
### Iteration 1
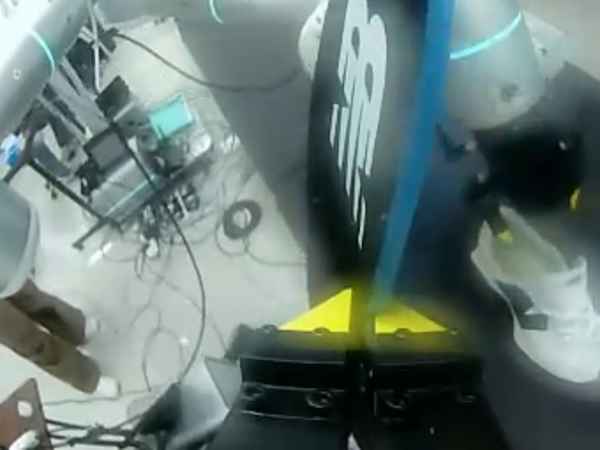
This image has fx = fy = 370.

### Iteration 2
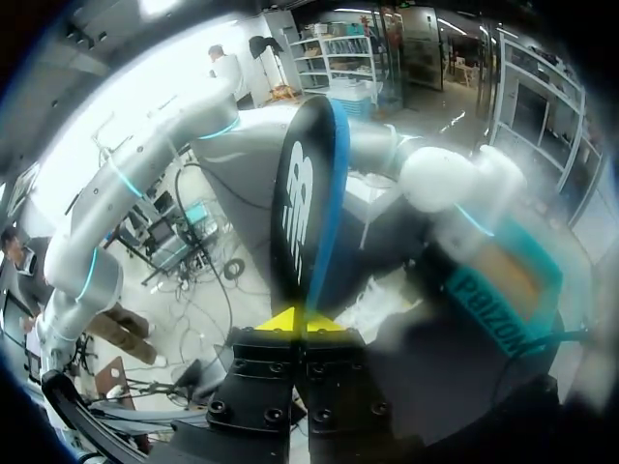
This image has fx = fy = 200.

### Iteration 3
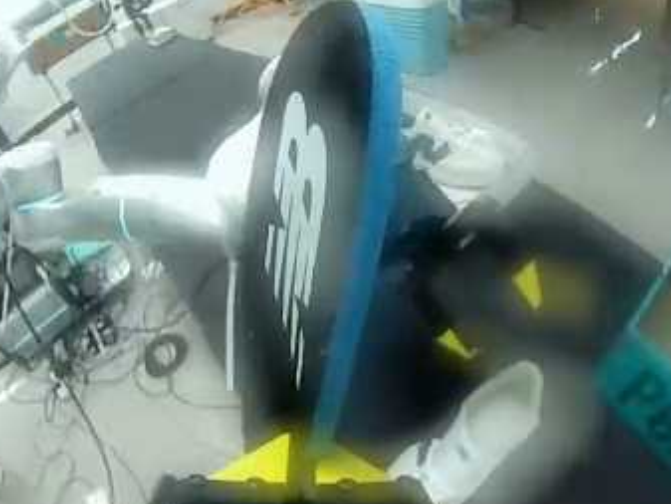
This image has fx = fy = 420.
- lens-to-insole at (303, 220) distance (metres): 0.111
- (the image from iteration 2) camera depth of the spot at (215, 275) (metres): 1.663
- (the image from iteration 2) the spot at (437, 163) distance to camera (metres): 0.237
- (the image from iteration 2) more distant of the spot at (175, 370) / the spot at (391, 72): spot at (391, 72)
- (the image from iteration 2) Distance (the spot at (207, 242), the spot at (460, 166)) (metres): 2.048
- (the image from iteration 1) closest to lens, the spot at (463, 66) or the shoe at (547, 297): spot at (463, 66)
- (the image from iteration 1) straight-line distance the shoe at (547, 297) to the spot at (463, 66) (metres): 0.322
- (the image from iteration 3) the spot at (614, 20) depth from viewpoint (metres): 3.165
